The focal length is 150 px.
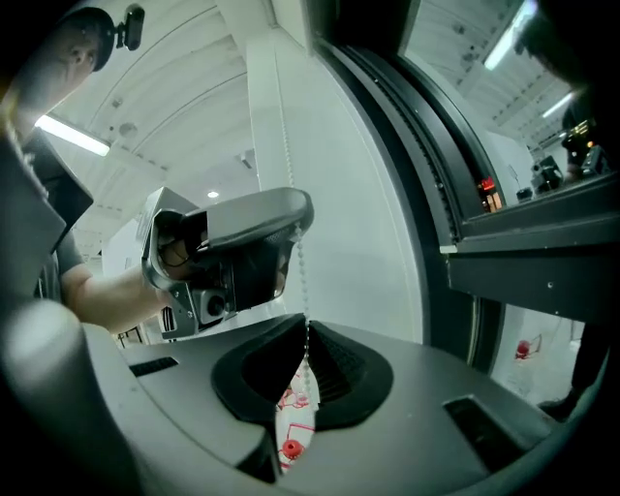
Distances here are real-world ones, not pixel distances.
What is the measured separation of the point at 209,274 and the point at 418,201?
0.31 m

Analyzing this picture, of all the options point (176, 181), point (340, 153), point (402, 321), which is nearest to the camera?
point (402, 321)

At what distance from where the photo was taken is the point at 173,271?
0.10 metres

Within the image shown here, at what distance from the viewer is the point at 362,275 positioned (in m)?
0.22

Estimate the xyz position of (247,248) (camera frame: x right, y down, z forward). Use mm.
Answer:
(-50, 2, 119)

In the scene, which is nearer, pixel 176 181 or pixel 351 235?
pixel 351 235

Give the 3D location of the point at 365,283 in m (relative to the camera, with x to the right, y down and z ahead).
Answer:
(0.095, 0.060, 0.222)

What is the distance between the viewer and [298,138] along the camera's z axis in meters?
0.27

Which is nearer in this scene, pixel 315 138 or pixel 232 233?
pixel 232 233

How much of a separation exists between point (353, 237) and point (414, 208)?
118mm

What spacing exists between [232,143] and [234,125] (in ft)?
0.77

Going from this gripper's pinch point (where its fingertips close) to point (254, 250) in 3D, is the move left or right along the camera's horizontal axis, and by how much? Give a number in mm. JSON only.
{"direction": "left", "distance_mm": 38}

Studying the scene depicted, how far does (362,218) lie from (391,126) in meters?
0.20

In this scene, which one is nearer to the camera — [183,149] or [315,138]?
[315,138]

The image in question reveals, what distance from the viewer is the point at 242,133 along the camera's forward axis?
1.48 m

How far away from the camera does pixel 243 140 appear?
5.006ft

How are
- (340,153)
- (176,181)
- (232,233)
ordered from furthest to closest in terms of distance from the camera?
(176,181) → (340,153) → (232,233)

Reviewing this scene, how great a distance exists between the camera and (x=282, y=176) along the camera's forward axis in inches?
10.18

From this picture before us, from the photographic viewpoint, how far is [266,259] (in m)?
0.13

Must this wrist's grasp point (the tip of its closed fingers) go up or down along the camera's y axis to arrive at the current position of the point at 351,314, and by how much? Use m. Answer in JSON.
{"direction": "down", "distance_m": 0.055}

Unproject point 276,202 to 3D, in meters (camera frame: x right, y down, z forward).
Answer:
(-0.021, -0.030, 0.099)

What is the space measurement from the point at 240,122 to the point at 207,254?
2.08 m

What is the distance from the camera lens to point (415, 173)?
205mm

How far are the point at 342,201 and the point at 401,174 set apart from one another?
0.390ft

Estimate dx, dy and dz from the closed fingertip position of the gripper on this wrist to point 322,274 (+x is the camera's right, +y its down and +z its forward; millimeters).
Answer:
(32, -7, 129)

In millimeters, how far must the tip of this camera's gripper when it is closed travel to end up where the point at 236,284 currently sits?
62

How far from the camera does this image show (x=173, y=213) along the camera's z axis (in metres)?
0.09
